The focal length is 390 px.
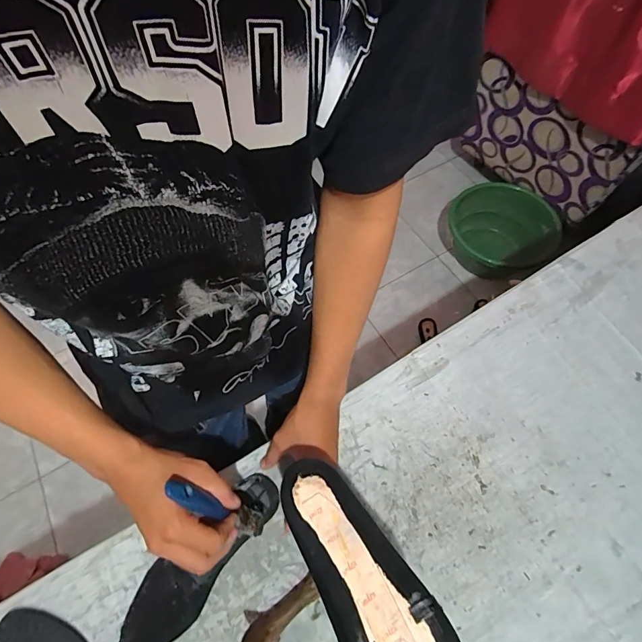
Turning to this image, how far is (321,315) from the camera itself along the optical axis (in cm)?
44.6

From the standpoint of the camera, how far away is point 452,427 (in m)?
0.563

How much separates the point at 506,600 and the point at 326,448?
11.00 inches

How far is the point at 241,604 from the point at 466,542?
288 mm

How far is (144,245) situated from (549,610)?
59.3 cm

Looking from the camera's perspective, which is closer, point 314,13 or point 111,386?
point 314,13

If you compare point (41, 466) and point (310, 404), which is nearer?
point (310, 404)

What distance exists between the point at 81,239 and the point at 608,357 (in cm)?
70.7

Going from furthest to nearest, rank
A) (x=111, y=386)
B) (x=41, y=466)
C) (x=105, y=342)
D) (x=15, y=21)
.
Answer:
(x=41, y=466) → (x=111, y=386) → (x=105, y=342) → (x=15, y=21)

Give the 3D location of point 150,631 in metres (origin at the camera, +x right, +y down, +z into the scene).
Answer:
(-0.198, 0.359, 0.460)

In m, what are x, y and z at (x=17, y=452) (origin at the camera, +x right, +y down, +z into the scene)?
(-1.023, 0.440, 1.303)

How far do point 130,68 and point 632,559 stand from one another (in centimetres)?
70.1

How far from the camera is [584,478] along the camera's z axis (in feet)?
1.762

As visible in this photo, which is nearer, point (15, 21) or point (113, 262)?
point (15, 21)

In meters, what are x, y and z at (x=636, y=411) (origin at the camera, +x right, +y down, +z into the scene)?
(0.461, 0.130, 0.579)

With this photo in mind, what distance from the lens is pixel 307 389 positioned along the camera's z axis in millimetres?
474

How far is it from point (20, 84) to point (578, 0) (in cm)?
152.7

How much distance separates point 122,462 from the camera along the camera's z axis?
376 millimetres

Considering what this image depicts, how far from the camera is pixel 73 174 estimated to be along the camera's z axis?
19.5 centimetres

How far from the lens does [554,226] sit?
150.0cm

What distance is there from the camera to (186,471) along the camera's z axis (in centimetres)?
39.4

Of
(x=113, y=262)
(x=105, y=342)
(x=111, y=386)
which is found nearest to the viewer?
(x=113, y=262)

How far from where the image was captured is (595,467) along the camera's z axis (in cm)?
54.3
